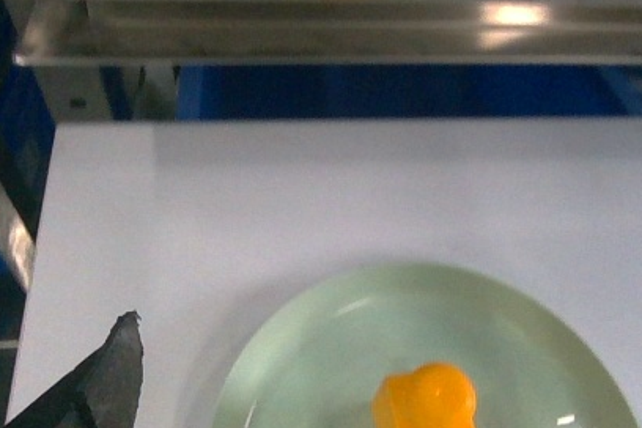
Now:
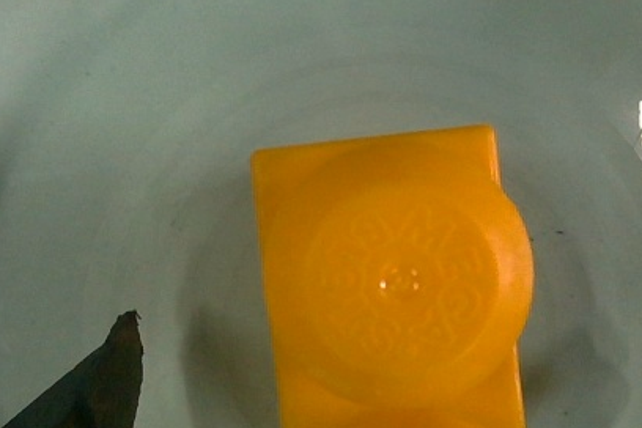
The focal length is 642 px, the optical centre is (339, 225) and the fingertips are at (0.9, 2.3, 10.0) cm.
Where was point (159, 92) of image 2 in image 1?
[329, 366]
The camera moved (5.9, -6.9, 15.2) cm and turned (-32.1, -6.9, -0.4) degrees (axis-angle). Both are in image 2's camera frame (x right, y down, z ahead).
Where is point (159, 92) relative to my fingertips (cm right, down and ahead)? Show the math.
Match in image 1: (329, 366)
Lens distortion: small
Corrected for the turn = (329, 366) rotated by (32.1, 6.9, 0.4) degrees = (410, -6)
Parallax in x = 410 − 159 = 251 px
Pixels from centre = 410 − 339 = 71 px
Depth = (focal length × move right − pixels from centre × move ahead) / parallax = (642 × 5.9 − 71 × 15.2) / 251 = (3787.8 − 1079.2) / 251 = 2708.6 / 251 = 10.8 cm
Right of the camera = (x − centre x) × depth / focal length = (159 − 339) × 10.8 / 642 = -3.0 cm
Down from the camera = (y − centre y) × depth / focal length = (92 − 225) × 10.8 / 642 = -2.2 cm
Offset = (right, down, depth) − fingertips = (-3.0, -2.2, 10.8) − (0.9, 2.3, 10.0) = (-3.9, -4.5, 0.8) cm
If I closed now, would that point be between the fingertips? no
